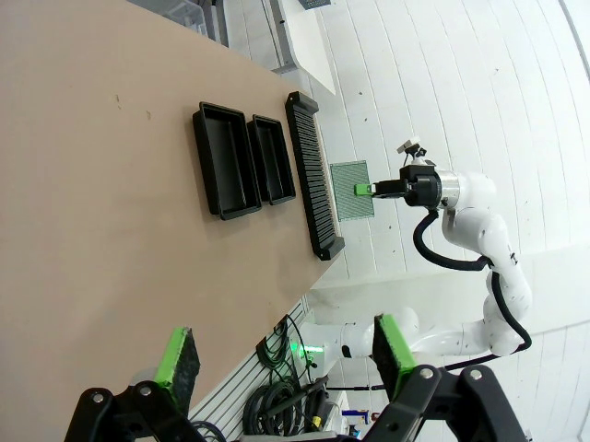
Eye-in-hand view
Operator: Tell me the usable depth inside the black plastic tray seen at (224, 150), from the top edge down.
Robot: roughly 0.03 m
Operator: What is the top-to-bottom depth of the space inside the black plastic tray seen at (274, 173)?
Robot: roughly 0.02 m
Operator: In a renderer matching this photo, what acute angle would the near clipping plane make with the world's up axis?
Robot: roughly 22 deg
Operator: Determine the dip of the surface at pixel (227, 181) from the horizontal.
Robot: roughly 1 deg
